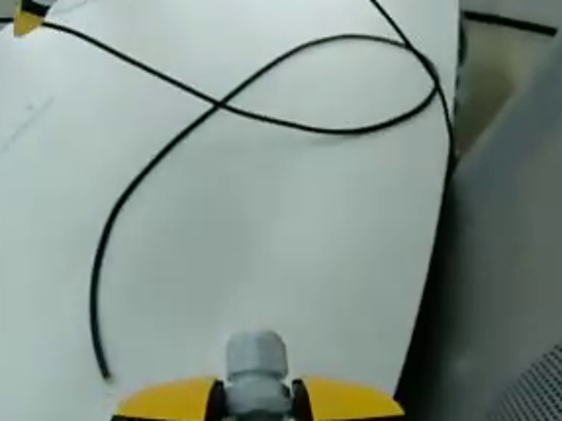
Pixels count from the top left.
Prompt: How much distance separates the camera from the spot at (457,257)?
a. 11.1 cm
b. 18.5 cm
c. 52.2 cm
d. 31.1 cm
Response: d

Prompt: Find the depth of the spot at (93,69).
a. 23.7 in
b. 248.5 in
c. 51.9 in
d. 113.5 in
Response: a

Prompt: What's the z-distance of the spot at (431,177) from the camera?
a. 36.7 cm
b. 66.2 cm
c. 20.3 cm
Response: a

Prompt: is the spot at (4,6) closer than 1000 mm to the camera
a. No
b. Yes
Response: a

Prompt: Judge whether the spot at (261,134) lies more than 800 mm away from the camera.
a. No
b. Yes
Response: a

